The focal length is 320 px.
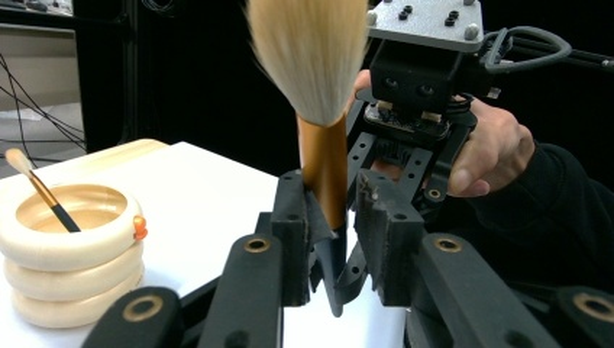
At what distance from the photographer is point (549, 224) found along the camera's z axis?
0.913 ft

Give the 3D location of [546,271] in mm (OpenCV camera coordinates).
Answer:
(253, 102, 328)

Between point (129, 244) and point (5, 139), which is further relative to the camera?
point (5, 139)

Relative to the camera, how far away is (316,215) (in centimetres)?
8.6

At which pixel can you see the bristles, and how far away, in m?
[312,50], 0.072 m

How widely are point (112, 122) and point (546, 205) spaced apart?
1567mm

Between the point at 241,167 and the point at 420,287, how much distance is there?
578 mm

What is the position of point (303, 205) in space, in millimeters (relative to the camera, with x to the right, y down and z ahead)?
(-1, 8, 84)

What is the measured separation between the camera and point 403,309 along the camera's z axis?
0.379 metres

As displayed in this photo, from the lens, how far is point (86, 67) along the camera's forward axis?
120.6 centimetres

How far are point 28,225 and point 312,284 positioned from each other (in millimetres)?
263

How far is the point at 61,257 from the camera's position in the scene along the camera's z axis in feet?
0.771

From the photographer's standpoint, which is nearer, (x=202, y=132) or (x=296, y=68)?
(x=296, y=68)

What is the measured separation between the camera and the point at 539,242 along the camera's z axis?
0.296m

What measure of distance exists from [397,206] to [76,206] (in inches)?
13.07

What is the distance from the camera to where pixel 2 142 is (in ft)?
5.033

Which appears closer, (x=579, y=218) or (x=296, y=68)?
(x=296, y=68)

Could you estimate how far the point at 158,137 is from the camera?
56.79 inches
